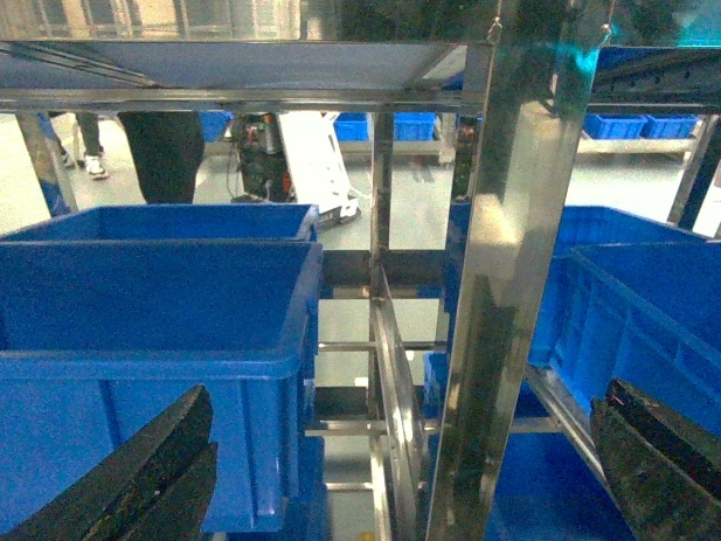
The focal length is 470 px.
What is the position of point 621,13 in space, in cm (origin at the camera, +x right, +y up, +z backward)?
(8.8, 8.7, -16.1)

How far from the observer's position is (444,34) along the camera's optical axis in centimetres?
16.2

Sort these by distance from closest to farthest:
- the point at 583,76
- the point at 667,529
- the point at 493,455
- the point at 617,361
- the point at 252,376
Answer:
the point at 667,529
the point at 583,76
the point at 493,455
the point at 252,376
the point at 617,361

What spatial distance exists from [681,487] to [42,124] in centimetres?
110.1

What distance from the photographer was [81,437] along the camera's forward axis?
1.164 feet

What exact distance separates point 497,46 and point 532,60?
0.013 metres

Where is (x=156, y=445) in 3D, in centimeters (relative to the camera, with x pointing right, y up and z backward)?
(-3.4, -2.9, -7.8)

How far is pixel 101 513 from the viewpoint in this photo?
6.6 centimetres

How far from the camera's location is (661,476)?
80 millimetres

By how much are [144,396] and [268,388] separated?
0.089 meters

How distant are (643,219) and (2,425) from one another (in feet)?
3.225

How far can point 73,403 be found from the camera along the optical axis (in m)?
0.342

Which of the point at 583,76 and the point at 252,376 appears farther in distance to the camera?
the point at 252,376

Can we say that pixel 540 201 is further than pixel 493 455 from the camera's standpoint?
No

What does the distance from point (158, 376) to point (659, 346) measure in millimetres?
404

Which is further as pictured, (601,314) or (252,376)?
(601,314)

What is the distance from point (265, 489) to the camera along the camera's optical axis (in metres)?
0.382

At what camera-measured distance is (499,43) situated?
0.160 metres

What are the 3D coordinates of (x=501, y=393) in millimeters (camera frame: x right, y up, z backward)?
(73, -63, -240)

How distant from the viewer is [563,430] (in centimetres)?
58.1

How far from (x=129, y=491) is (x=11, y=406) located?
1.164 ft

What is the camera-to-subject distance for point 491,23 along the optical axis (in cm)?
15.9

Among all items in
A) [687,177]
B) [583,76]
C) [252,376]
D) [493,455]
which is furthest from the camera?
[687,177]
